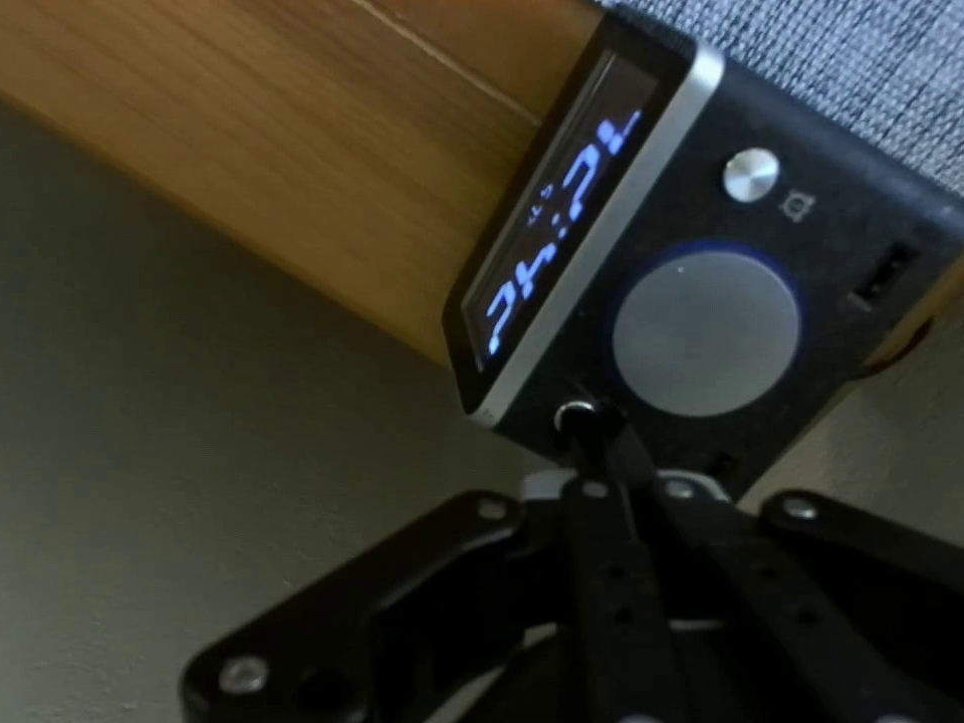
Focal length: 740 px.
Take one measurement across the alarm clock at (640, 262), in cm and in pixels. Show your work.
Real span ≈ 10.0 cm
Endpoints: (510, 185), (843, 382)
Span in pixels = √((843 - 510)² + (382 - 185)²) = 387 px
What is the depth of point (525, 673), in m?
0.09
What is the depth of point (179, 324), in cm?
53.7
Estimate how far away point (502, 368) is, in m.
0.17
